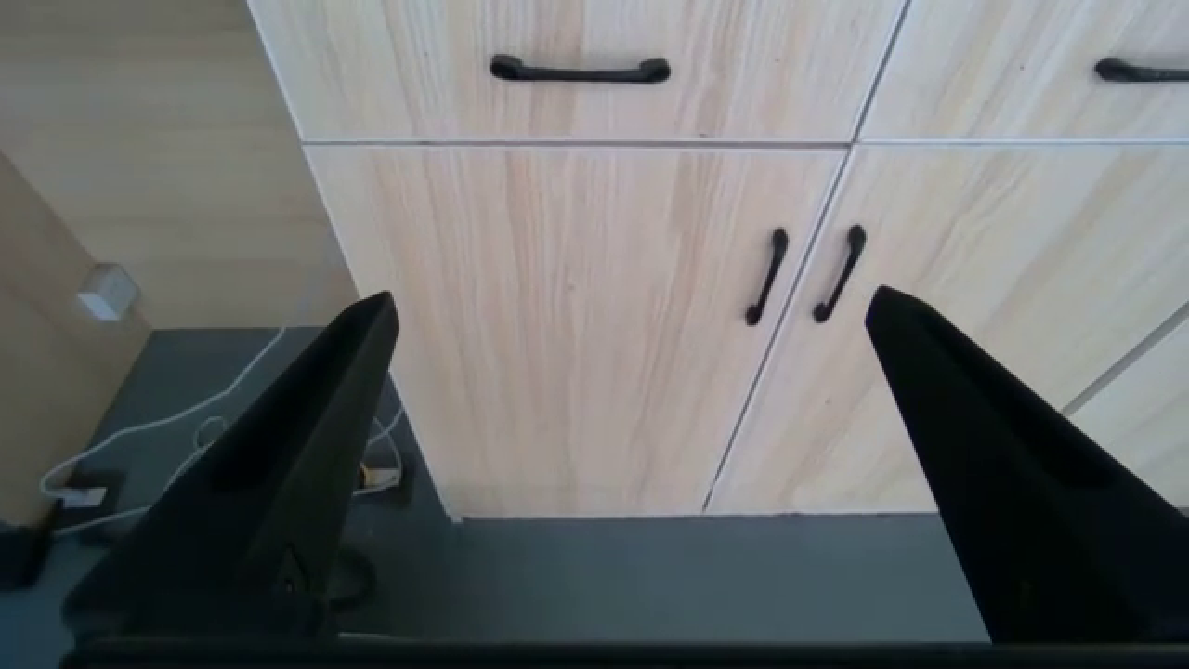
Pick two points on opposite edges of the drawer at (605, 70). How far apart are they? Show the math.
Physical span ≈ 45.8 cm
Edges: (277, 70), (874, 70)
Apparent span = 874 − 277 = 597 px
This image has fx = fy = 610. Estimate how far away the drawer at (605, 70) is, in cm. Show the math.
Distance from the camera = focal length × physical span ÷ apparent span = 610 × 45.8 ÷ 597 = 46.8 cm
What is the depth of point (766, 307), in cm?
67.7
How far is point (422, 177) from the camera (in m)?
0.54
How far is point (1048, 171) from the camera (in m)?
0.55
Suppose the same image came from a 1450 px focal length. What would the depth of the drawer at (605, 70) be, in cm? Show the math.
Distance from the camera = focal length × physical span ÷ apparent span = 1450 × 45.8 ÷ 597 = 111.2 cm
